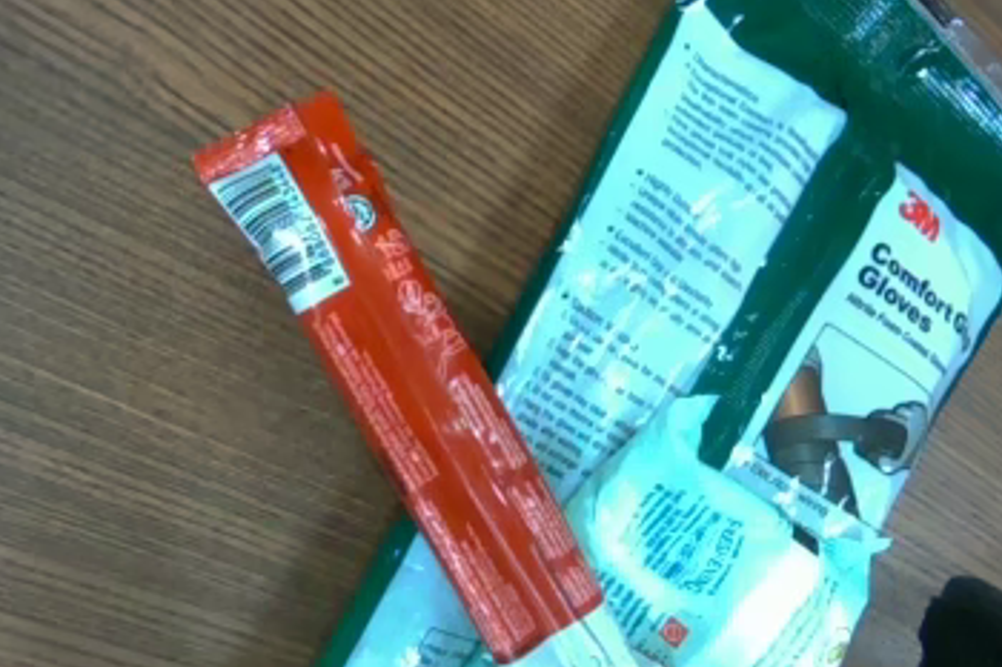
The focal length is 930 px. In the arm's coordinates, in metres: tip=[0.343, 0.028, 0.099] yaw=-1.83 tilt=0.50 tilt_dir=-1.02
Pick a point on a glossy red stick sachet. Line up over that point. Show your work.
Glossy red stick sachet: at (419, 433)
Going straight down, the gripper lands at: (258, 411)
Offset right in the picture ≈ 0.028 m
Offset up in the picture ≈ -0.002 m
Picture right, in the arm's axes = (cos(yaw), sin(yaw)) = (cos(-1.83), sin(-1.83)) = (-0.256, -0.967)
Picture up, in the arm's axes = (-sin(yaw), cos(yaw)) = (0.967, -0.256)
Move = offset right × picture right + offset up × picture up = 0.028 × (-0.256, -0.967) + (-0.002) × (0.967, -0.256) = (-0.009, -0.027) m
Target = tip + move = (0.343, 0.028) + (-0.009, -0.027) = (0.334, 0.001) m
Distance to move = √((-0.009)² + (-0.027)²) = 0.028 m
Already lined up (within 0.02 m)? 0.028 ≥ 0.02, so no
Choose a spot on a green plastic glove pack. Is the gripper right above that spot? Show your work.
Green plastic glove pack: at (791, 333)
Going straight down, the gripper lands at: (258, 411)
Offset right in the picture ≈ 0.130 m
Offset up in the picture ≈ 0.014 m
Picture right, in the arm's axes = (cos(yaw), sin(yaw)) = (cos(-1.83), sin(-1.83)) = (-0.256, -0.967)
Picture up, in the arm's axes = (-sin(yaw), cos(yaw)) = (0.967, -0.256)
Move = offset right × picture right + offset up × picture up = 0.130 × (-0.256, -0.967) + 0.014 × (0.967, -0.256) = (-0.020, -0.129) m
Target = tip + move = (0.343, 0.028) + (-0.020, -0.129) = (0.323, -0.101) m
Distance to move = √((-0.020)² + (-0.129)²) = 0.131 m
Lined up (within 0.02 m)? 0.131 ≥ 0.02, so no
